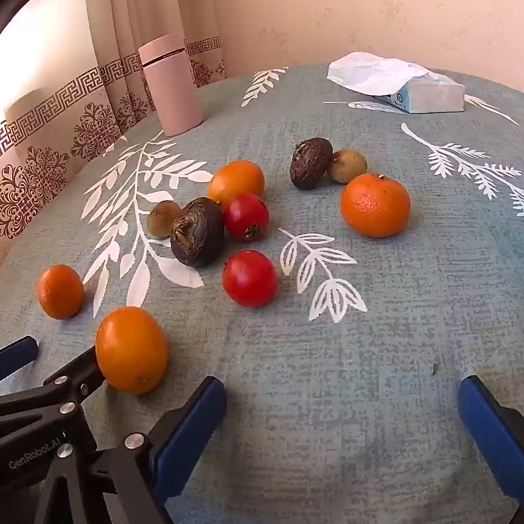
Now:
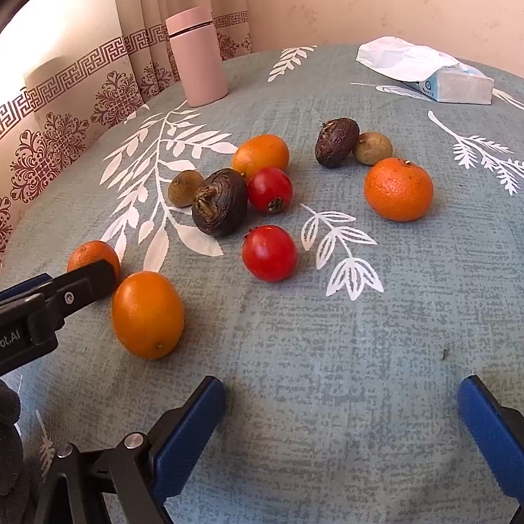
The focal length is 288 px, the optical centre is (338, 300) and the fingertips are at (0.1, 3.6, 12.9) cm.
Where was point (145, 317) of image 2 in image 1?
[128, 352]
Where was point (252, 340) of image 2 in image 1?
[238, 371]
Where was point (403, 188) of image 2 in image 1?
[379, 203]
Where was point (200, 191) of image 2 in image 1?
[177, 223]
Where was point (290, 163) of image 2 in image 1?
[265, 188]
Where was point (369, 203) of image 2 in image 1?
[347, 222]
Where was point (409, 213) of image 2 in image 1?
[387, 229]
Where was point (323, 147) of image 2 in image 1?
[297, 169]
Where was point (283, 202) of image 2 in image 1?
[260, 228]
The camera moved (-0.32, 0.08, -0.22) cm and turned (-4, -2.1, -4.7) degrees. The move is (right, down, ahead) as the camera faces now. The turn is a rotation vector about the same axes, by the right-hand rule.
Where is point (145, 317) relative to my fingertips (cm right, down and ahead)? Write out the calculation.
Match in image 1: (128, 352)
Lens distortion: too large to triangulate
Estimated depth ≈ 10.0 cm
Right of the camera ≈ -8.0 cm
Down from the camera ≈ 0.7 cm
From the fingertips = (right, down, depth) - fingertips = (-8.0, 0.7, 10.0) - (0.1, 3.6, 12.9) = (-8.1, -2.9, -2.9) cm
Is that point where the fingertips would close? no
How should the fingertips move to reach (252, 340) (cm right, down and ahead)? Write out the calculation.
Match in image 1: (238, 371)
Lens distortion: small
With the camera's turn undone = (238, 371) rotated by (4, 2.1, 4.7) degrees = (246, 342)
Disparity in x = 246 - 252 = -6 px, too small to triangulate
Estimated depth ≈ 12.4 cm
Right of the camera = (x - centre x) × depth / focal length = (252 - 338) × 12.4 / 288 = -3.7 cm
Down from the camera = (y - centre y) × depth / focal length = (340 - 300) × 12.4 / 288 = 1.7 cm
From the fingertips = (right, down, depth) - fingertips = (-3.7, 1.7, 12.4) - (0.1, 3.6, 12.9) = (-3.8, -1.9, -0.5) cm
Is that point where the fingertips would close? no
